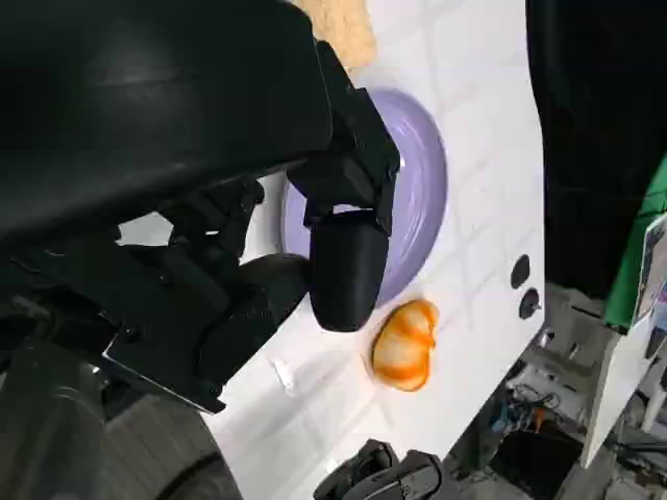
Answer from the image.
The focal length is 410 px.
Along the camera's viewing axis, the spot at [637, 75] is 27.7 inches out.
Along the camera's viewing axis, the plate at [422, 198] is 16.6 inches out.
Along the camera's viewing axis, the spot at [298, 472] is 16.5 inches out.
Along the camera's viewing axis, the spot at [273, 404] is 14.6 inches out.
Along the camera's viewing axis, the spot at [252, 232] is 12.2 inches out.
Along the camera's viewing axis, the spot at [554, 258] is 38.7 inches out.
